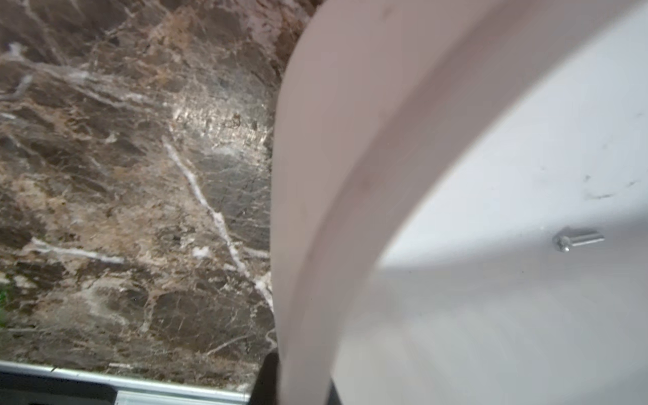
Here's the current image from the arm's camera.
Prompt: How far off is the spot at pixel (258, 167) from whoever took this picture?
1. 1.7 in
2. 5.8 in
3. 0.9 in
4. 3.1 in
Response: 2.

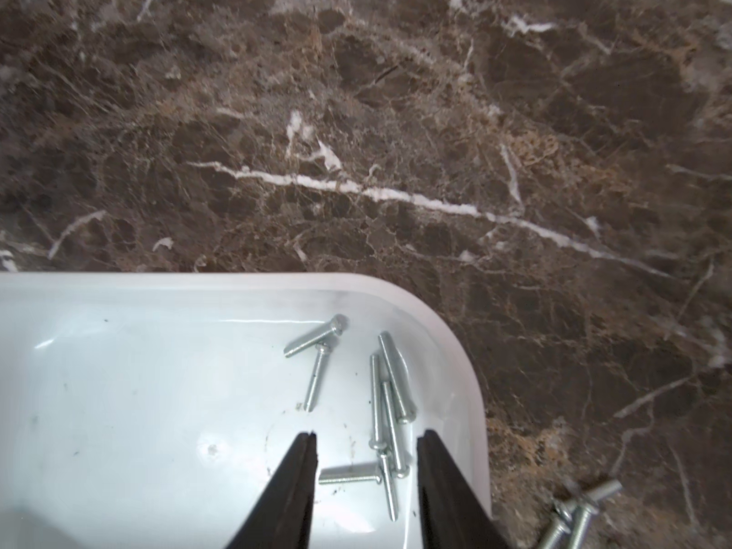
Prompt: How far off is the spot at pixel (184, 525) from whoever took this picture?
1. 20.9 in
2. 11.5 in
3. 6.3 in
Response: 3.

